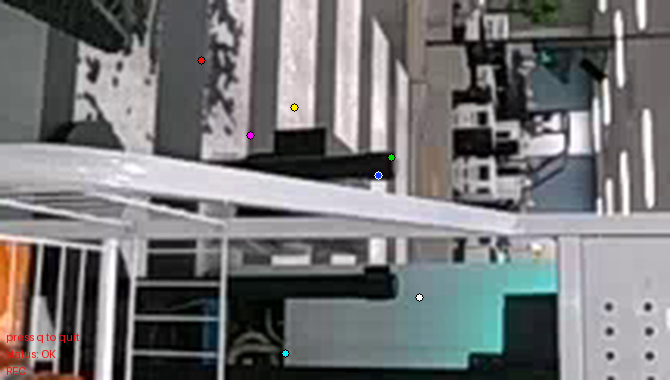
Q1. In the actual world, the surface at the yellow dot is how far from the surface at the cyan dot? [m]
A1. About 1.77 metres

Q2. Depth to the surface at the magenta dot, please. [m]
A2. About 3.06 metres

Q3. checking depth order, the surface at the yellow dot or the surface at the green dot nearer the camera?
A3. The surface at the green dot

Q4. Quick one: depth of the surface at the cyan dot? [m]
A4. About 2.14 metres

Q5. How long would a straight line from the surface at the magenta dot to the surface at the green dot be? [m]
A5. About 1.46 metres

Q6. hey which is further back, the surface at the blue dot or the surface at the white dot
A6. The surface at the white dot

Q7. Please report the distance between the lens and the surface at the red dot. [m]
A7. About 2.66 metres

